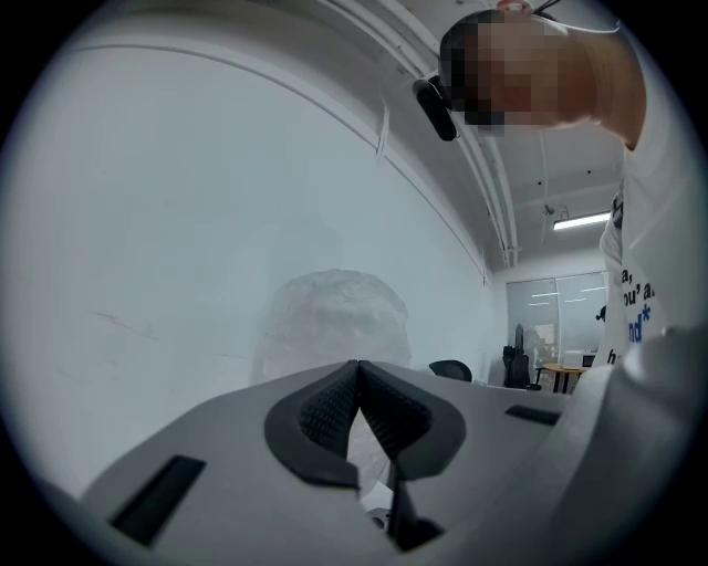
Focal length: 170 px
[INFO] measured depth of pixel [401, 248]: 751 millimetres
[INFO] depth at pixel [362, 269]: 575 millimetres
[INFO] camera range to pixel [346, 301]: 225 millimetres
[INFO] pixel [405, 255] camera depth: 767 millimetres
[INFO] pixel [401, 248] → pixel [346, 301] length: 598 millimetres
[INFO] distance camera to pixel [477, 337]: 1682 millimetres
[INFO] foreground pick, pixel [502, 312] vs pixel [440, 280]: pixel [440, 280]
